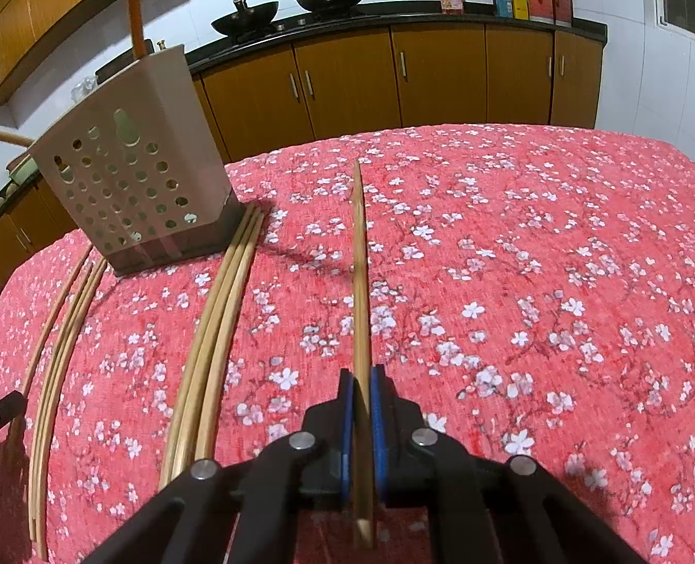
Which one is closer to the lens, the point at (517,452) or the point at (487,83), in this image?
[a] the point at (517,452)
[b] the point at (487,83)
[a]

What's the distance to the point at (178,166) from the camera position?
[a] 43 millimeters
[b] 165 millimeters
[c] 22 millimeters
[d] 84 millimeters
[b]

Distance of the point at (313,162) from the lens?
[a] 439 millimeters
[b] 281 millimeters
[c] 180 millimeters
[b]

